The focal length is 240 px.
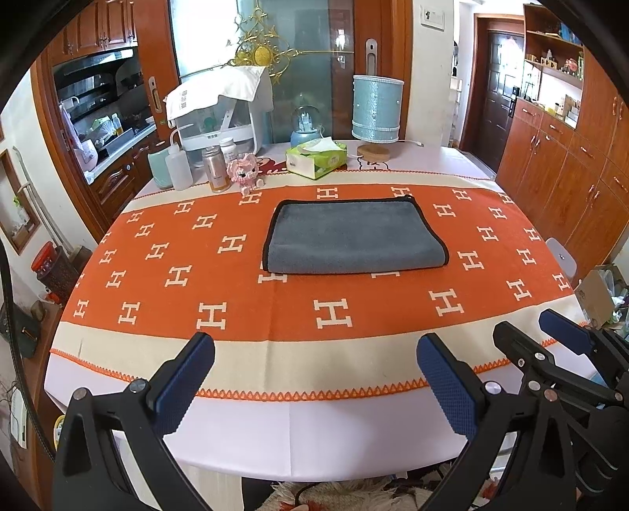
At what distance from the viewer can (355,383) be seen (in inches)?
10.19

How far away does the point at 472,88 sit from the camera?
1.930m

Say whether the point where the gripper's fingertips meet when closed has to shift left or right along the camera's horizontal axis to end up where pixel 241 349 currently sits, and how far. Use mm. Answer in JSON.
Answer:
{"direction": "left", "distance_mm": 93}

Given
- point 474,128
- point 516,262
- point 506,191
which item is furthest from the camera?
point 474,128

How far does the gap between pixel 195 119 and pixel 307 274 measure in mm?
627

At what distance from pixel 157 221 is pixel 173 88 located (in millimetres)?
537

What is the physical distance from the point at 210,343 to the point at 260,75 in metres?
0.728

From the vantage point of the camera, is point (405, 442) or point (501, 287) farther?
point (501, 287)

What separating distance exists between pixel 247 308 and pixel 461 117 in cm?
349.1

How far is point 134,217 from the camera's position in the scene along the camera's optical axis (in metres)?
0.524

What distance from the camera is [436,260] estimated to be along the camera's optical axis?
1.161ft

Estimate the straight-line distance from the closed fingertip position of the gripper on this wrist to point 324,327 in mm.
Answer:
187

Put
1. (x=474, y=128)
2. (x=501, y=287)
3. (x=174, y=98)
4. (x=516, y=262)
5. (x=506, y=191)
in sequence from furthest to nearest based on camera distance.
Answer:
(x=474, y=128) > (x=506, y=191) > (x=174, y=98) > (x=516, y=262) > (x=501, y=287)

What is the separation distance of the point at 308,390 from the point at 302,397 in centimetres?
1.1

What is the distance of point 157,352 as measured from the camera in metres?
0.284

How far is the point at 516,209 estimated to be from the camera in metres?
0.481

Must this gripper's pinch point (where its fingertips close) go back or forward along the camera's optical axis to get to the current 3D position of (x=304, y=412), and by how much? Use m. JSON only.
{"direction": "forward", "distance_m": 0.108}

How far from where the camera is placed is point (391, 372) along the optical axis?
0.264 meters

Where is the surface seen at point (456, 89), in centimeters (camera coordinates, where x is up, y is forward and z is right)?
(215.7, 195.4, 174.0)

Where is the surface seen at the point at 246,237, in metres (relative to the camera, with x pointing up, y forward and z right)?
(0.055, 0.434, -0.124)

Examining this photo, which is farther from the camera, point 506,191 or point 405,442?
point 506,191

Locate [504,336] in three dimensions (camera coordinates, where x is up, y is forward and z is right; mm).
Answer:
(-45, 114, 122)

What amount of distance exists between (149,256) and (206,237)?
0.135 metres

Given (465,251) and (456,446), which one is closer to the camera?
(456,446)

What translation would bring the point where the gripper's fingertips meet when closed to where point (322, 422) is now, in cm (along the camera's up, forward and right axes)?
(-13.9, 9.9, 1.1)

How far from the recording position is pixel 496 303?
0.310 metres

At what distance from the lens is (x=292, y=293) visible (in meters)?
0.349
